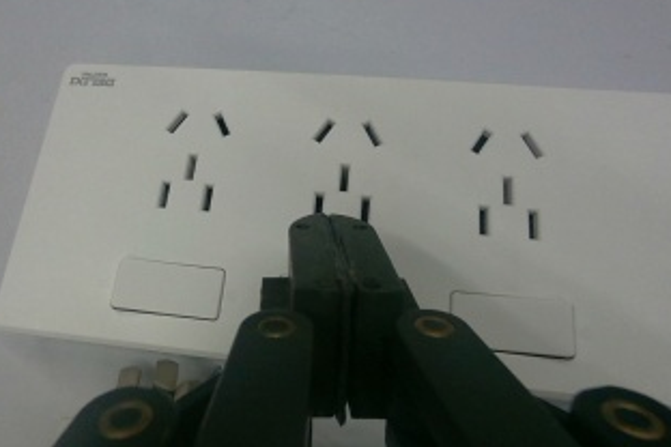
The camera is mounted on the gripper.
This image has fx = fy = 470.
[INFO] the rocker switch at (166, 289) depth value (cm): 12.6
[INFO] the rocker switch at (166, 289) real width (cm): 1.4
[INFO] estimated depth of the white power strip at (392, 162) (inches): 5.2
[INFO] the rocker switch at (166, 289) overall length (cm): 3.0
